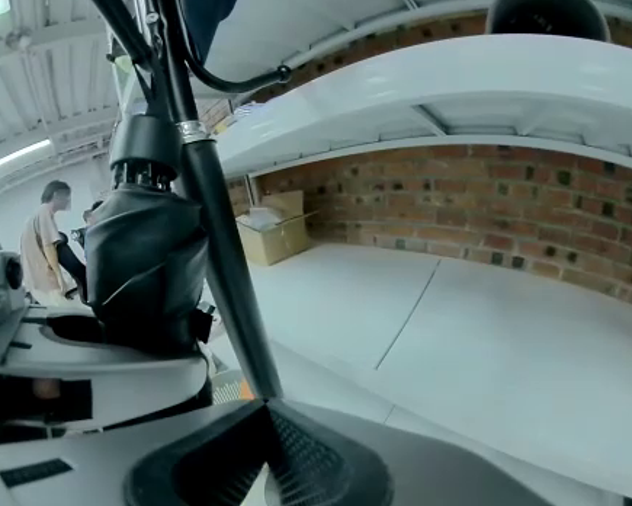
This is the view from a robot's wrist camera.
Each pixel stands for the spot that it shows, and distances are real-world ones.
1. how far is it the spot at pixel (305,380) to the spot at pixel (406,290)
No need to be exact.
approx. 363 millimetres
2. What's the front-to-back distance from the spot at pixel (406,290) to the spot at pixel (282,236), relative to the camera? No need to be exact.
approx. 293 millimetres
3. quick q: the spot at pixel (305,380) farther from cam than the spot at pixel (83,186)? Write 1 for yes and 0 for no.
0
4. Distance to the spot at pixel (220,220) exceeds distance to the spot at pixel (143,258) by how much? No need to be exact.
approx. 108 millimetres
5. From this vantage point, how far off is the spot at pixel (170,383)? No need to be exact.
approx. 79 millimetres
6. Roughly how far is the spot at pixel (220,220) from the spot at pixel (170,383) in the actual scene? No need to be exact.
approx. 152 millimetres
